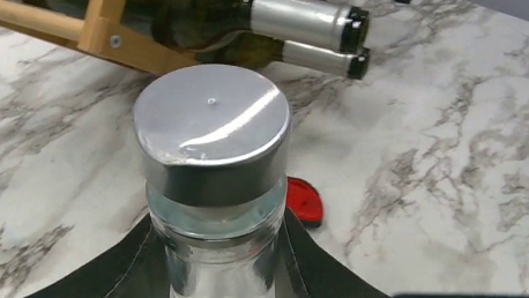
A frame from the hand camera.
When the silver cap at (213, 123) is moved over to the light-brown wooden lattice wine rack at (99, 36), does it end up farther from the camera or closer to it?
Farther
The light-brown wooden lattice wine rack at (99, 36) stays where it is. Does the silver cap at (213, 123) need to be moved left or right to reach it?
Left
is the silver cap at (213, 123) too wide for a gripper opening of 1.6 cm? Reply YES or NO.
YES
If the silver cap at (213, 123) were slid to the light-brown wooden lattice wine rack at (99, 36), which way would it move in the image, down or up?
Up
